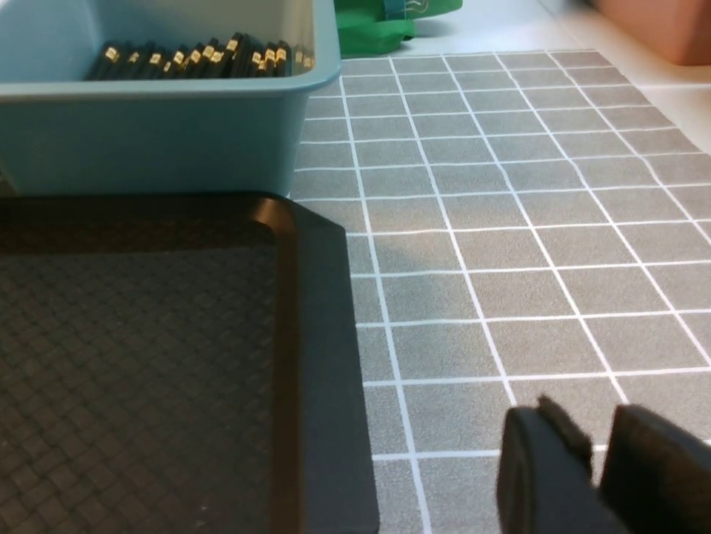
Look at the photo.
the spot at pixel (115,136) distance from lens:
37.9 centimeters
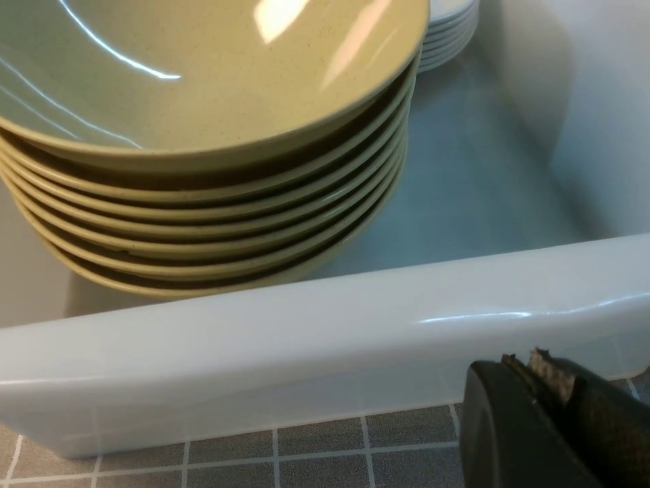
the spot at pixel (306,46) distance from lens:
34.4 centimeters
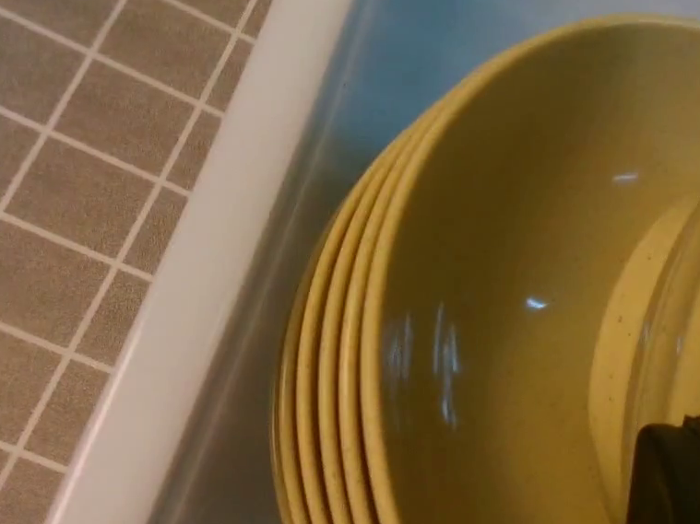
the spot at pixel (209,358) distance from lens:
20.3 centimeters
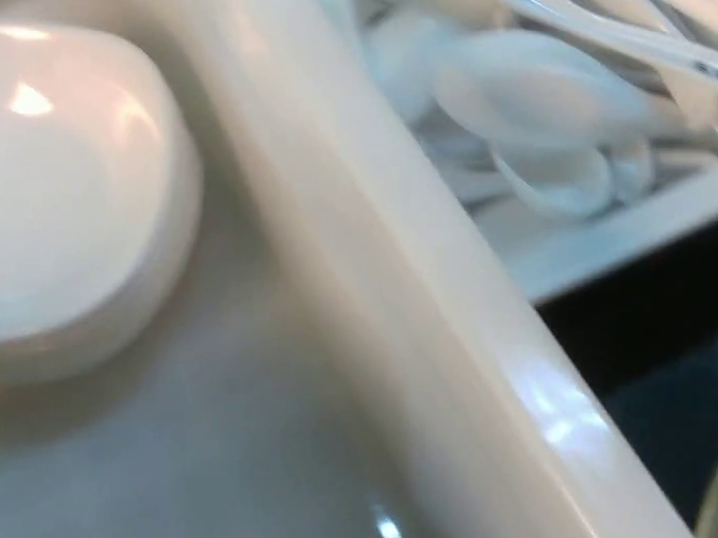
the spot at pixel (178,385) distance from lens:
37.5 centimeters
